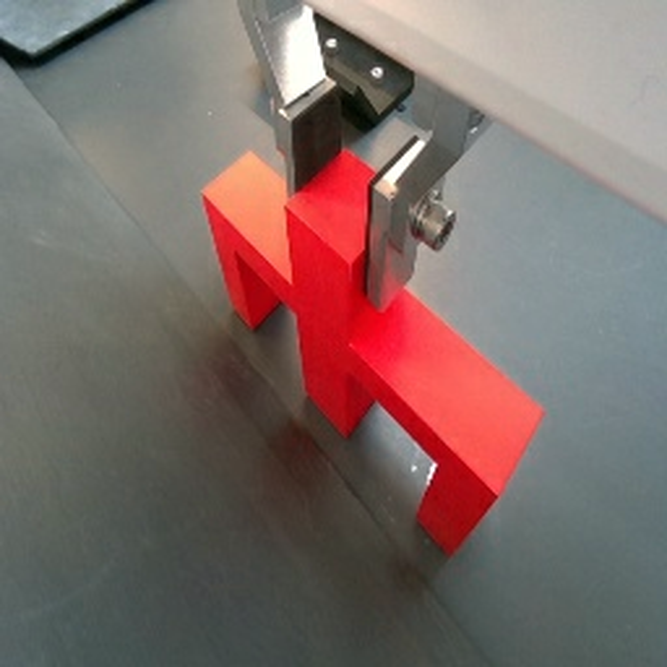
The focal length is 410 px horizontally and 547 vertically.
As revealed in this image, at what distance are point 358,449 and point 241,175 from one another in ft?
0.39

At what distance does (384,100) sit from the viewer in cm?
31.5

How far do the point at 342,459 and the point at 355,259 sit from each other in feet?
0.33

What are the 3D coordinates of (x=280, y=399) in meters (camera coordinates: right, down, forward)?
(-0.025, 0.027, 0.218)

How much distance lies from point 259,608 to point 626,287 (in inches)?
9.82

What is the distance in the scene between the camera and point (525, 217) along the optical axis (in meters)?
0.27

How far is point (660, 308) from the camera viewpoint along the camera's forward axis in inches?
9.29

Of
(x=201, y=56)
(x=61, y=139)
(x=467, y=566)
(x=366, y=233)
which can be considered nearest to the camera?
(x=366, y=233)

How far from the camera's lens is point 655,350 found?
0.23m

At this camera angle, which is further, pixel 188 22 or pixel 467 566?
pixel 188 22

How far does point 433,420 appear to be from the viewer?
14.1cm

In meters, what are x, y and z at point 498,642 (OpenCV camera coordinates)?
(0.073, 0.097, 0.169)

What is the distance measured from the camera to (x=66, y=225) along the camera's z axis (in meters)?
0.22

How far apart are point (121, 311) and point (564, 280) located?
0.25m

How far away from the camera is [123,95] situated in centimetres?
34.5

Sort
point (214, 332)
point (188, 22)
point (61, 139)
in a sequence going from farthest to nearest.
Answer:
1. point (188, 22)
2. point (61, 139)
3. point (214, 332)

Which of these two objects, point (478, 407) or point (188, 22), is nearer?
point (478, 407)

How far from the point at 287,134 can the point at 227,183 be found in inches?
2.91

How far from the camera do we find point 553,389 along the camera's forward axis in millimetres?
217

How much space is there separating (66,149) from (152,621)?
0.28 metres

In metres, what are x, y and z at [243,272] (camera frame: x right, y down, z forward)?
(-0.043, -0.024, 0.214)

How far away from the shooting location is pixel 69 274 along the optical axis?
189 mm

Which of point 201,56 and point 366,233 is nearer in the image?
point 366,233
